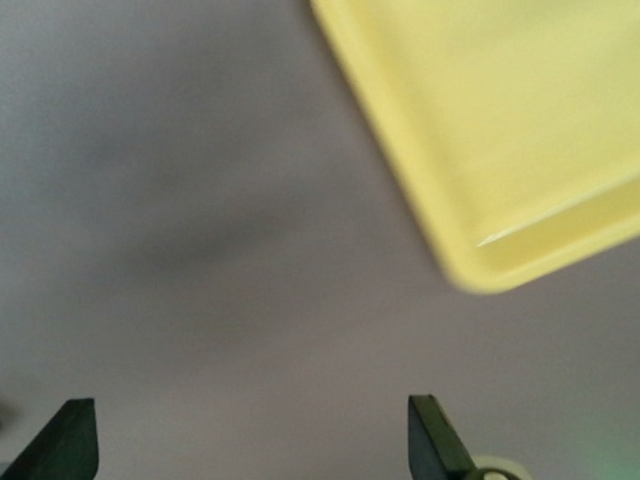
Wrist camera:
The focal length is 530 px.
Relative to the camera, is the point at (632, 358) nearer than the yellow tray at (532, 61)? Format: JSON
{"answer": false}
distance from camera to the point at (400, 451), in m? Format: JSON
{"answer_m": 0.505}
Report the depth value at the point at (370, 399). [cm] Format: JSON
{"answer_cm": 46.7}
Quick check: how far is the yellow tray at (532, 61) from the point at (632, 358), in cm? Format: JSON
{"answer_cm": 28.3}
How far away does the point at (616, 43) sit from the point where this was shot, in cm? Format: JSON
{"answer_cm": 32.6}
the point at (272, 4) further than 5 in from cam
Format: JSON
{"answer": true}
